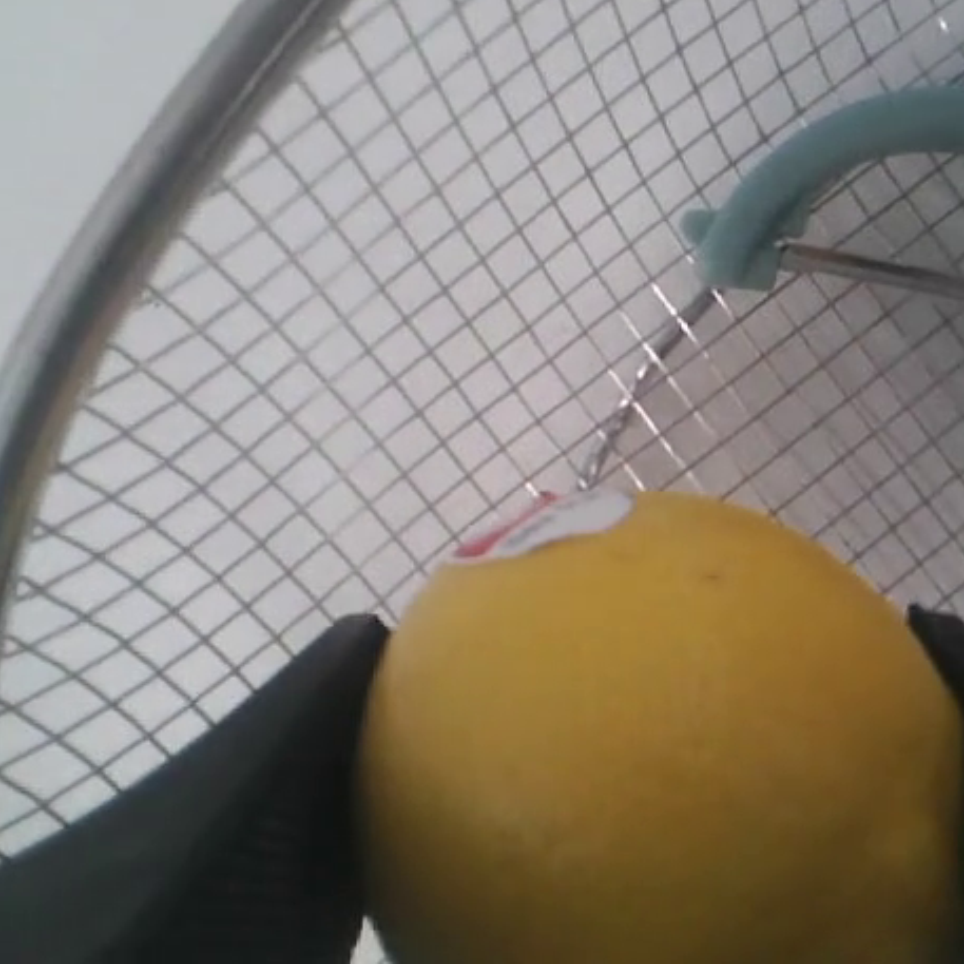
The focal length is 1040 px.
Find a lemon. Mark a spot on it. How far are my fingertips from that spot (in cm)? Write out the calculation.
Where the fingertips would meet: pixel (647, 687), depth ≈ 12.0 cm
Lemon: pixel (663, 741), depth ≈ 7.9 cm
Ahead = object depth - fingertip depth = 7.9 - 12.0 = -4.1 cm
Right of the fingertips ≈ 0.1 cm
Down from the fingertips ≈ -0.7 cm
Total distance = √(ahead² + right² + down²) = √((-4.1)² + 0.1² + (-0.7)²) = 4.2 cm
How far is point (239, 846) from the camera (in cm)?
7.6
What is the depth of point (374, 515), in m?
0.15
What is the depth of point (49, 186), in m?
0.17
